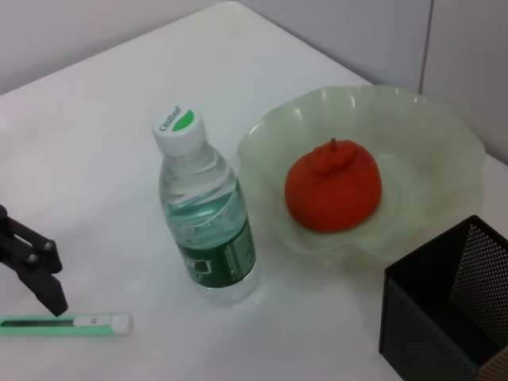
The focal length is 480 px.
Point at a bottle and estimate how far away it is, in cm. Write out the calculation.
Location: (208, 231)
Edges: (165, 217), (241, 192)
Size in pixels = √((241 - 165)² + (217 - 192)²) = 80 px
Actual size ≈ 5.7 cm
Depth = focal length × actual size / size in pixels = 480 × 5.7 / 80 = 34.2 cm
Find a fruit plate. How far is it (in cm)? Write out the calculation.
Location: (445, 135)
Edges: (237, 154), (482, 187)
Size in pixels = √((482 - 237)² + (187 - 154)²) = 247 px
Actual size ≈ 22.0 cm
Depth = focal length × actual size / size in pixels = 480 × 22.0 / 247 = 42.8 cm
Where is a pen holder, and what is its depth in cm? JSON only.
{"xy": [445, 317], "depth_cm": 37.0}
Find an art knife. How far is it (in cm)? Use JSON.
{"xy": [63, 323], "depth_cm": 40.3}
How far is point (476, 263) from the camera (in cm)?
32.4
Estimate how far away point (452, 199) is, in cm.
43.1
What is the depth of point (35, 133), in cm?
62.1
